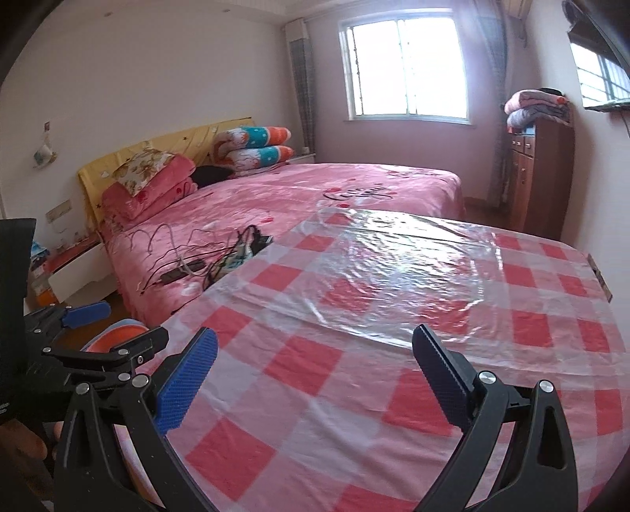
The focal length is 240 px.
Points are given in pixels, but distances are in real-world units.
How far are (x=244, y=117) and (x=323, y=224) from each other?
2481 millimetres

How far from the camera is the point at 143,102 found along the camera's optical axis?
4.401 ft

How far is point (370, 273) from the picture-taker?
32.2cm

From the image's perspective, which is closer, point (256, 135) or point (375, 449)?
point (375, 449)

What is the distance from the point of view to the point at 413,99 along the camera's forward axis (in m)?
2.085

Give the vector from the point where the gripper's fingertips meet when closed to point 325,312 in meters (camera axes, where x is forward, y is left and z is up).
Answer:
(0.137, -0.007, -0.021)

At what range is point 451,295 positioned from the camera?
0.848 feet

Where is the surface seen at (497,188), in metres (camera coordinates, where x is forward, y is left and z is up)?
(1.877, -1.818, 0.725)

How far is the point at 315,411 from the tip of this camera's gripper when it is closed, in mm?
88

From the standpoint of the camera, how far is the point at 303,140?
2.879m

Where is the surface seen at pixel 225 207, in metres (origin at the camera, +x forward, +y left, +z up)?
(1.118, 0.456, 0.261)

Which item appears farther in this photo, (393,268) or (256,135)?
(256,135)

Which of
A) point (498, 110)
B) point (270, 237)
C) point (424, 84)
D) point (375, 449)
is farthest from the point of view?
point (424, 84)

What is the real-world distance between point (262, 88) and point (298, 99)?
499 millimetres

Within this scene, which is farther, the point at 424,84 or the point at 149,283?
the point at 424,84

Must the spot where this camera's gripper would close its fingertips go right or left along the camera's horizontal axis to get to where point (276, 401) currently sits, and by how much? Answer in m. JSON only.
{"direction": "left", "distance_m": 0.035}

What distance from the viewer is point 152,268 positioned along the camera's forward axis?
629 millimetres

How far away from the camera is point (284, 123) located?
2.740 metres

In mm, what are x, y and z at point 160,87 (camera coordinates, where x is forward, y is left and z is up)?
(1413, 1412, 1558)

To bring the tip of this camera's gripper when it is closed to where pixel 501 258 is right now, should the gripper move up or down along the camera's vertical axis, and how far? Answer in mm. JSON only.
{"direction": "up", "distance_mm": 39}

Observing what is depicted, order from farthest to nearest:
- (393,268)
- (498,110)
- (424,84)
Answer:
(424,84), (498,110), (393,268)

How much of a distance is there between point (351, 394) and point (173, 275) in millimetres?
591

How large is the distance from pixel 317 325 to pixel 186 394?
7.29 inches

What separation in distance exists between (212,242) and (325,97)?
2.696m

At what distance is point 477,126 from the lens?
1761mm

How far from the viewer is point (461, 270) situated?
0.299m

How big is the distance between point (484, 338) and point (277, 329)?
0.717ft
